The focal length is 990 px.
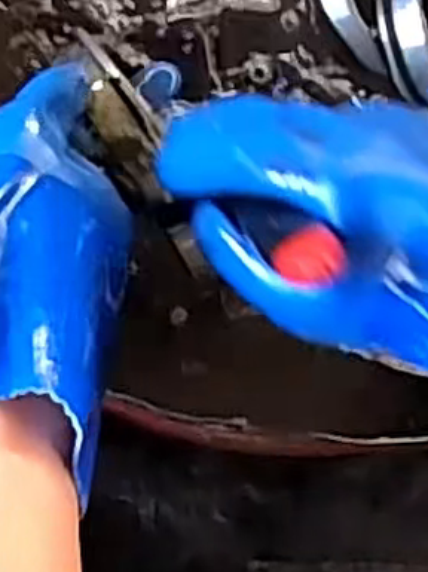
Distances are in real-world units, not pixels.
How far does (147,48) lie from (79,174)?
0.574 feet

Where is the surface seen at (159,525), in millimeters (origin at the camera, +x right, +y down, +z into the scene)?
(-44, 194, 819)

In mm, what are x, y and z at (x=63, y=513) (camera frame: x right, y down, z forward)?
(-55, 83, 370)

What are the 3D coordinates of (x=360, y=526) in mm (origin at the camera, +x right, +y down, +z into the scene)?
(126, 206, 855)

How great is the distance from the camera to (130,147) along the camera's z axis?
503mm

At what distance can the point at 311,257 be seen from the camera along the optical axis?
34.5cm

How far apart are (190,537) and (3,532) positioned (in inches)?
19.31

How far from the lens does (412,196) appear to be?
0.356m

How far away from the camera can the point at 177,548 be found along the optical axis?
820 millimetres

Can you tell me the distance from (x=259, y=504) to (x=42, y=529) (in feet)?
1.645

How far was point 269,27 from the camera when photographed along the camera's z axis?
23.23 inches

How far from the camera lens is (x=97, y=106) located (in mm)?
512

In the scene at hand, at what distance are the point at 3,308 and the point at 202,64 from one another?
25.6 centimetres

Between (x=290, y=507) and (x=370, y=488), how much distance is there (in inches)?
2.87

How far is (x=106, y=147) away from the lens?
1.661 ft

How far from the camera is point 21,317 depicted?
0.381 metres

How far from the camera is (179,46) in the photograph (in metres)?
0.584

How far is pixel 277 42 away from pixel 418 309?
0.274 metres
